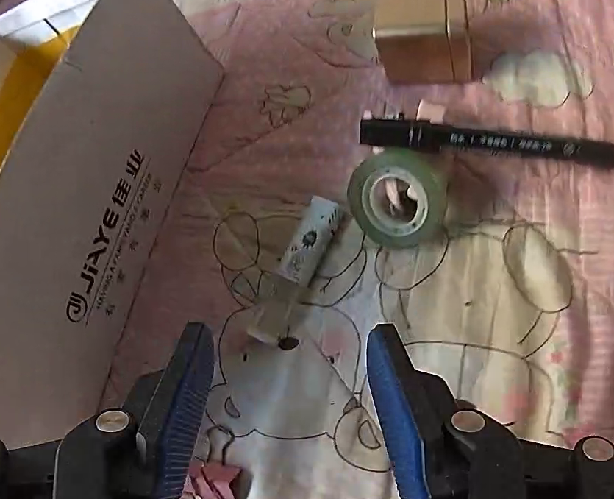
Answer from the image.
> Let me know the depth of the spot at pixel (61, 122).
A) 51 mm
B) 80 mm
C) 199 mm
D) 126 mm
C
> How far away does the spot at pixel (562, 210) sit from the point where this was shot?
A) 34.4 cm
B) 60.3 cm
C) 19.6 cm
C
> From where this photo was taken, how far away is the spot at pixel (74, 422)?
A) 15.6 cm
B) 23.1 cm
B
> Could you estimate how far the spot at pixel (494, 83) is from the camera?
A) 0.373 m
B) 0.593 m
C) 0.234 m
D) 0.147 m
C
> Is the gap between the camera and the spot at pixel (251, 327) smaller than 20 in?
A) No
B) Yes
B
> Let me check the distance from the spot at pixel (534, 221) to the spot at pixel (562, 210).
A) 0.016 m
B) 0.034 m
A
